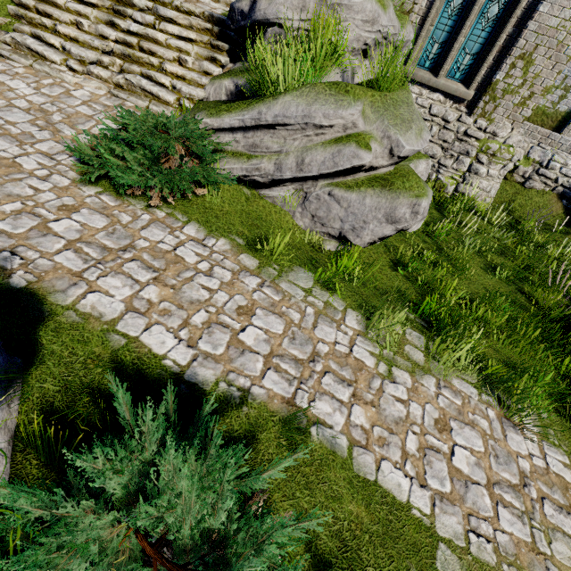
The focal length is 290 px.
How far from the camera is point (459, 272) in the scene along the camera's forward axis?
21.8 ft

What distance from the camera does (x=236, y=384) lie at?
2.97 m

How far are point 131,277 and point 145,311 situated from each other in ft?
1.82

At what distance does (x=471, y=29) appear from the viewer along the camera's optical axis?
27.2ft

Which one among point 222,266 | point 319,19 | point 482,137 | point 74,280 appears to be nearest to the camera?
point 74,280

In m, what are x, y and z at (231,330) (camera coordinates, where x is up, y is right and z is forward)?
(-0.54, -0.64, 3.40)

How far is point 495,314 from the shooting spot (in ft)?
17.5

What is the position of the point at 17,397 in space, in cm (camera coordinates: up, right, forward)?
(-90, -215, 229)

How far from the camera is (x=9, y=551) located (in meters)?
1.75

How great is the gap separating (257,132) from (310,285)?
2.83 meters

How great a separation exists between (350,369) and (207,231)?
292 centimetres

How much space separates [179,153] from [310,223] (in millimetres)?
2613

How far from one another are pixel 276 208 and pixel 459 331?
12.5 feet

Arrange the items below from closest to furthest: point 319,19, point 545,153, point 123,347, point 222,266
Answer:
point 123,347 → point 222,266 → point 319,19 → point 545,153

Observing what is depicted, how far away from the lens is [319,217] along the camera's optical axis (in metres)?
5.57

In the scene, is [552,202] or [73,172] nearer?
[73,172]

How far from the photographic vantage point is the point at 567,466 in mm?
3668

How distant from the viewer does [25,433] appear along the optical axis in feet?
7.15

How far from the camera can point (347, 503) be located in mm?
2559

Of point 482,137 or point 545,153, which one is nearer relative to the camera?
point 482,137

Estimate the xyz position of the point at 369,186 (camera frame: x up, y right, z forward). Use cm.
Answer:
(176, 150, 509)

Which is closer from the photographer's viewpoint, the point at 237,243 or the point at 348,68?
the point at 237,243

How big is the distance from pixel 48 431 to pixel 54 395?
48 centimetres
